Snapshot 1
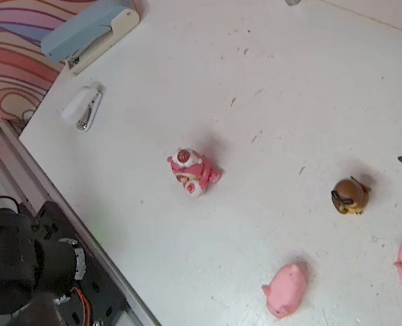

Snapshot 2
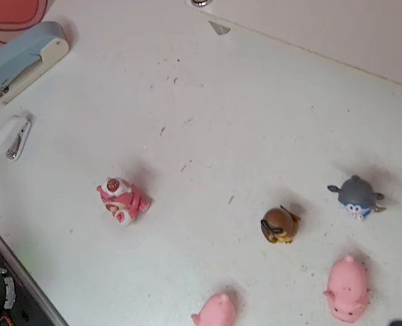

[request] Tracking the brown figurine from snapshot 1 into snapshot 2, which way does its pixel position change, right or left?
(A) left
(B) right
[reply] A
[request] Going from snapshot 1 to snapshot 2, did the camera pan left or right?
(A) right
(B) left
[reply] A
